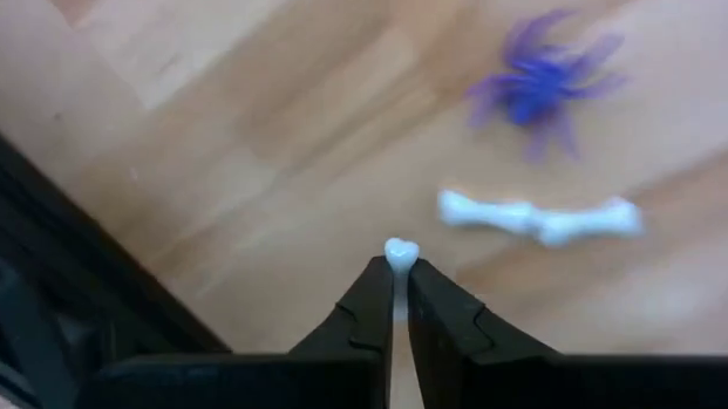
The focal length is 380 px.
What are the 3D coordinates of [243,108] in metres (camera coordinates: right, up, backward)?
(-0.033, 0.026, -0.104)

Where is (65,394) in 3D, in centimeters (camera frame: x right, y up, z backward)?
(-8.3, -5.3, -10.5)

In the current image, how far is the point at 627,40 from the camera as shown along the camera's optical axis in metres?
0.087

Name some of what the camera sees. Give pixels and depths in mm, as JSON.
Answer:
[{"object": "white bone", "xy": [400, 256], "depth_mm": 106}]

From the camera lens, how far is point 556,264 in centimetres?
11.8

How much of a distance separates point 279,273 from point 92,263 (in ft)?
0.188

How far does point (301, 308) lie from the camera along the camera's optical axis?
13.8 cm

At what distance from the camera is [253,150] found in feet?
0.359

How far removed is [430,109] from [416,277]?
4.3 cm

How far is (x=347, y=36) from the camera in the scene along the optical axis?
9.3 cm

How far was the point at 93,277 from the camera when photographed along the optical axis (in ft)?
0.382

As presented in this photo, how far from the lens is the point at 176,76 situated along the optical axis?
101mm

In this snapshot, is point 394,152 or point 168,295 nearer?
point 394,152

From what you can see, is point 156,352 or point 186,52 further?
point 156,352

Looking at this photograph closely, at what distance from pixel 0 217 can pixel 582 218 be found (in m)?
0.167

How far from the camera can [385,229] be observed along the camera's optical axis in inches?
4.64

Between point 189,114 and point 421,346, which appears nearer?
point 421,346

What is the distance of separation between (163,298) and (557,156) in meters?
0.134
